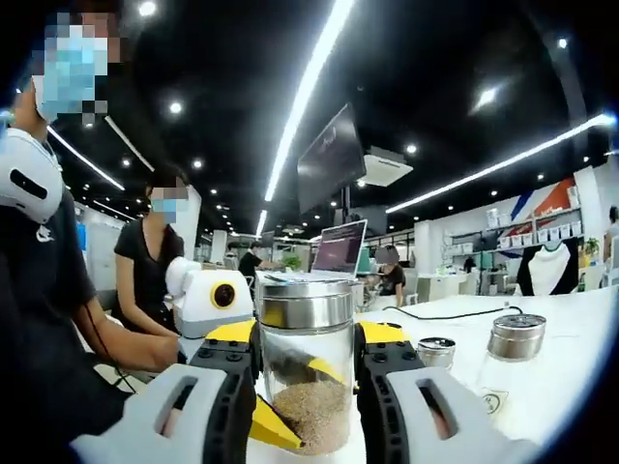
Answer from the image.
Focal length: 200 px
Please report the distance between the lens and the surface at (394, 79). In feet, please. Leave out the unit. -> 5.7
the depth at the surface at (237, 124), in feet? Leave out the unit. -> 8.7
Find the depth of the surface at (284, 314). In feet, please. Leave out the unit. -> 0.3
